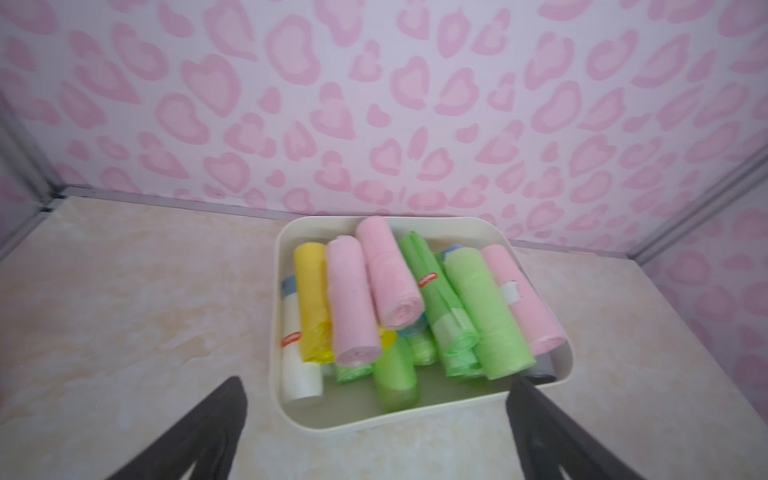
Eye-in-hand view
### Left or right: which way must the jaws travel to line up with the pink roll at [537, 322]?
I'd say right.

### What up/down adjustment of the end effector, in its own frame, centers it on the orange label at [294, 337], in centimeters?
Shift 14.8 centimeters down.

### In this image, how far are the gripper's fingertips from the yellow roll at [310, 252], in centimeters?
26.5 centimeters.

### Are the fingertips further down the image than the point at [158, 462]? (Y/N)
N.

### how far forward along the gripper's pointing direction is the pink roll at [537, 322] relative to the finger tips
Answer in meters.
0.168 meters in the pointing direction.

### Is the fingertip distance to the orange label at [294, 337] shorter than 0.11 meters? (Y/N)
N

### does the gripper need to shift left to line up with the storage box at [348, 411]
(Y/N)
Y

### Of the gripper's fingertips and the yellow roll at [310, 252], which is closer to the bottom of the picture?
The gripper's fingertips are nearer the bottom of the picture than the yellow roll at [310, 252].

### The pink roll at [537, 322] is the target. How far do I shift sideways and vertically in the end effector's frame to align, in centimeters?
In the gripper frame, pointing the fingers straight at the pink roll at [537, 322] calls for a shift of 18.3 centimeters right and 12.8 centimeters down.

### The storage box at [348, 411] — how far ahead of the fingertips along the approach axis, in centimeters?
Looks like 13.0 centimeters.

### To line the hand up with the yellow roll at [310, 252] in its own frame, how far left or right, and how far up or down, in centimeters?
The gripper should go 8.3 centimeters left and 8.2 centimeters down.

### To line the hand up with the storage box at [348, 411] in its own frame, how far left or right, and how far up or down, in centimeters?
The in-plane displacement from the gripper axis to the storage box at [348, 411] amounts to 3.2 centimeters left and 21.8 centimeters down.

